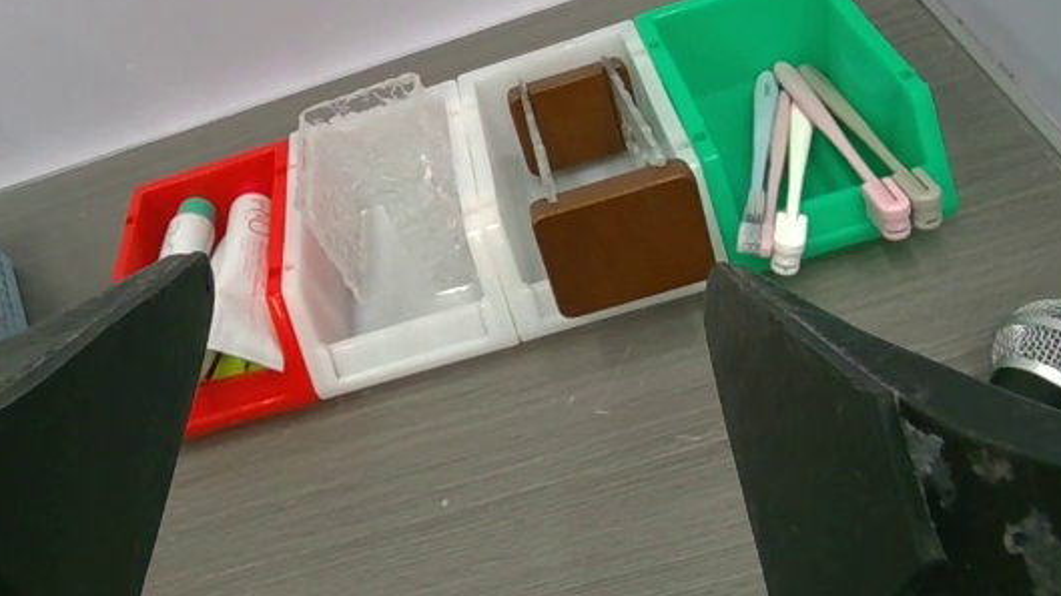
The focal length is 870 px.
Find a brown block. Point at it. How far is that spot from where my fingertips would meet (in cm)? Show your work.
Where the fingertips would meet: at (450, 280), depth ≈ 14.9 cm
Brown block: at (620, 233), depth ≈ 40.4 cm
Forward = object depth - fingertip depth = 40.4 - 14.9 = 25.5 cm
Right of the fingertips ≈ 7.4 cm
Down from the fingertips ≈ 0.7 cm
Total distance = sqrt(forward^2 + right^2 + down^2) = sqrt(25.5^2 + 7.4^2 + 0.7^2) = 26.6 cm
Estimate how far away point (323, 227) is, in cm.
55.5
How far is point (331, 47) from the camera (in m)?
0.77
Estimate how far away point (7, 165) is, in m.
0.82
